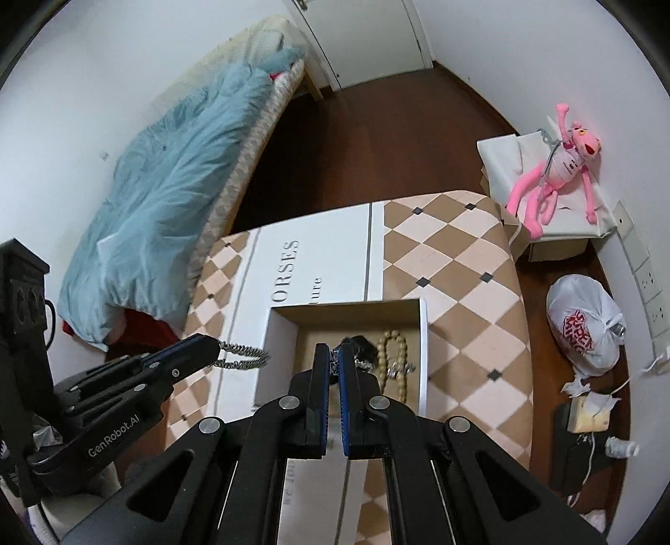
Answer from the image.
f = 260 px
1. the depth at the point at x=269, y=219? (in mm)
1252 millimeters.
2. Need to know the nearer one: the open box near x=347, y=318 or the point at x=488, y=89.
The open box near x=347, y=318.
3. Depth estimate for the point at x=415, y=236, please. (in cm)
35 centimeters.
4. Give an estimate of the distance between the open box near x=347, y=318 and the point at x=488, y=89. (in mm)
1446 millimeters.
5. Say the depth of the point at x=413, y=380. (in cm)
26 centimeters.
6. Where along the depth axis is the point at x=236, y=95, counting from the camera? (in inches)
34 inches.
